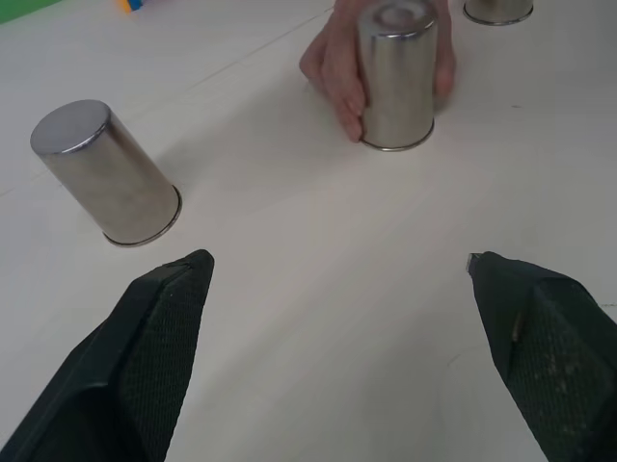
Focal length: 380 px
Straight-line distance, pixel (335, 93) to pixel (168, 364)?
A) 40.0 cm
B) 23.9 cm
B
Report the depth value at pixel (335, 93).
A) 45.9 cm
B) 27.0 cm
B
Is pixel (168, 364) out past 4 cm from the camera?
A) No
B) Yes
B
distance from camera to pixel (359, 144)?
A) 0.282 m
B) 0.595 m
A
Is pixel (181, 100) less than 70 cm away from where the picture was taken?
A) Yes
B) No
A
